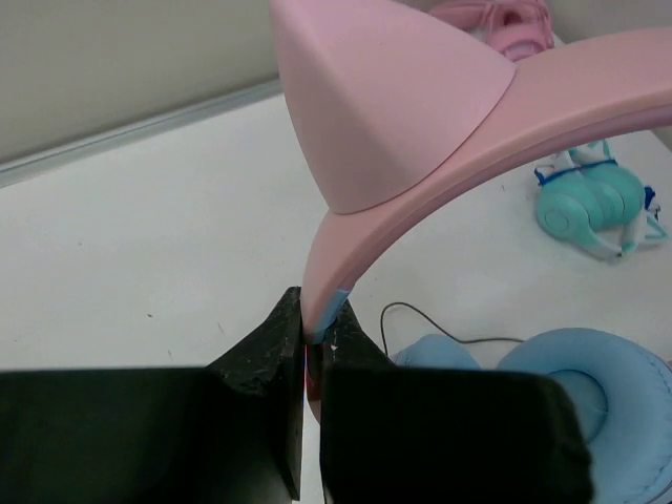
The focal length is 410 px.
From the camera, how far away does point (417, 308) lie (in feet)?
1.698

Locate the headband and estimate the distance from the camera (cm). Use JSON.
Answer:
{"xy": [420, 189], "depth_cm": 8.7}

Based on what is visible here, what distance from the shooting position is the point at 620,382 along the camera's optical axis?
169 mm

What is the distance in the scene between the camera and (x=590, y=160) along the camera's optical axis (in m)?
0.562

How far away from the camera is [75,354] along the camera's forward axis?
0.475 meters

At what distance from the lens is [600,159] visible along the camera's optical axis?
0.562 meters

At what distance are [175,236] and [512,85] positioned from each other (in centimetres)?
52.1

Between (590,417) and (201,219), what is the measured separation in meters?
0.493

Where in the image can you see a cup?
(572, 394)

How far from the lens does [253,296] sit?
0.514m

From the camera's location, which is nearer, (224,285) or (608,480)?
(608,480)

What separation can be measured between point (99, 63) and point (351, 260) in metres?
0.583

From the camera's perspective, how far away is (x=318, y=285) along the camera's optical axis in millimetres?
107

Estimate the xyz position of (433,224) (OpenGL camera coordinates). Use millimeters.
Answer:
(134, 44, -568)

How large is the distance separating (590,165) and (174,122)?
23.60 inches

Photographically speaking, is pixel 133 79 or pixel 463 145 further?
pixel 133 79

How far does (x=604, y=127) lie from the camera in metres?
0.074

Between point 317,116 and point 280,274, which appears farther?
point 280,274

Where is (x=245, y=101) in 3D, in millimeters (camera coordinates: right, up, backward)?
(-143, 244, -648)
